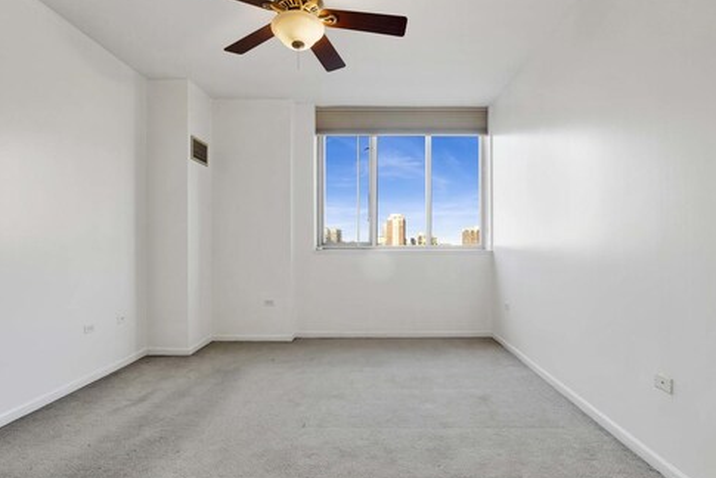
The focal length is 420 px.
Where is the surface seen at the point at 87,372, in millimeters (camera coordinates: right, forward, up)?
(-2110, 3394, -1051)

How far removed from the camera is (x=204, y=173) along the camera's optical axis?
4719 mm

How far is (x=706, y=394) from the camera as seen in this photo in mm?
1672

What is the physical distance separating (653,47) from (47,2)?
3.72m

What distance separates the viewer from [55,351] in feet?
10.0

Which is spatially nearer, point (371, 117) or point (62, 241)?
point (62, 241)

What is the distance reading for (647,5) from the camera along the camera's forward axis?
208cm

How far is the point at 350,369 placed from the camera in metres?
3.69

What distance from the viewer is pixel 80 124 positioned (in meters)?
3.36

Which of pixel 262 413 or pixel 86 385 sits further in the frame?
pixel 86 385

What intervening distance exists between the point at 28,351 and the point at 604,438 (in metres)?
3.55

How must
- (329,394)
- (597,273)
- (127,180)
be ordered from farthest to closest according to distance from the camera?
(127,180)
(329,394)
(597,273)

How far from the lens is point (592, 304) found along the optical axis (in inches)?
102

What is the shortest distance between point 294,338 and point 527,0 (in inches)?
154

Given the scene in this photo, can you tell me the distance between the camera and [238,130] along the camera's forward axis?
489 centimetres

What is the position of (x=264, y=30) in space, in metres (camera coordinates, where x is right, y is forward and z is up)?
(-0.56, 2.60, 1.26)

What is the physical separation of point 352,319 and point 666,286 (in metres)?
3.50

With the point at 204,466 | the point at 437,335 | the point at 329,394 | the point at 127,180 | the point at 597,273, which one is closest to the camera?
the point at 204,466

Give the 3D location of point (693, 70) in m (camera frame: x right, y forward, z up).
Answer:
(1.44, 1.77, 0.72)

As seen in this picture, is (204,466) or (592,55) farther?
(592,55)

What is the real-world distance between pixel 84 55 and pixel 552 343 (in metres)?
4.28

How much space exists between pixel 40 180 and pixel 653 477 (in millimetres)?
3940

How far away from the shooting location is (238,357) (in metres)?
4.14
